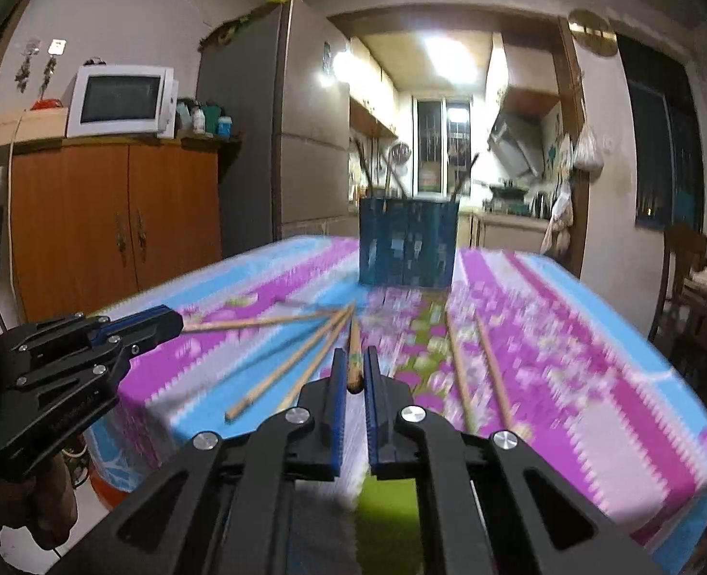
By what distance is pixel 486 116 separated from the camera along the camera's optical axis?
292.4 cm

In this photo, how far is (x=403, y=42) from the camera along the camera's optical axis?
1943 mm

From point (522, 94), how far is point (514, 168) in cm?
107.0

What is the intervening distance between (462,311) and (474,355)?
0.359 ft

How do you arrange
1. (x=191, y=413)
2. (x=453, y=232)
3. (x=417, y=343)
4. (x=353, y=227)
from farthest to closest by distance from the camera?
(x=353, y=227) → (x=453, y=232) → (x=417, y=343) → (x=191, y=413)

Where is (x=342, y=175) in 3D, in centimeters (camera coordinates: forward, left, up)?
(142.8, 5.5, 56.4)

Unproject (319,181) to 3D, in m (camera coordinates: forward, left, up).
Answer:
(1.249, 0.151, 0.467)

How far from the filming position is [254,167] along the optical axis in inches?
41.66

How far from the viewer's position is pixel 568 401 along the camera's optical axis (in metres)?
0.18

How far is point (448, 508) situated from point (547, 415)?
0.18 meters

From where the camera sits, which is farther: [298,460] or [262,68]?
[262,68]

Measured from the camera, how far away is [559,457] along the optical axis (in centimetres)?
13.0

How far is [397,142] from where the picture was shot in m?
3.43

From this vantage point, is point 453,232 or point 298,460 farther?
point 453,232

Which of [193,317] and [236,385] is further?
[193,317]

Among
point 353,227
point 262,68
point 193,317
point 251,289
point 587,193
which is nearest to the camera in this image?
point 193,317

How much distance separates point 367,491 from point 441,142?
13.026 ft

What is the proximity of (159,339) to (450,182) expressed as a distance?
3.89 metres

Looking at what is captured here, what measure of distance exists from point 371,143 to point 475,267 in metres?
3.35

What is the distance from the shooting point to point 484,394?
0.20 meters

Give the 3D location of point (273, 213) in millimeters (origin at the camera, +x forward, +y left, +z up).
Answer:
(1072, 303, 279)

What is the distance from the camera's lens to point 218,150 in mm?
1120

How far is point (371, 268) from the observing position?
1.483ft
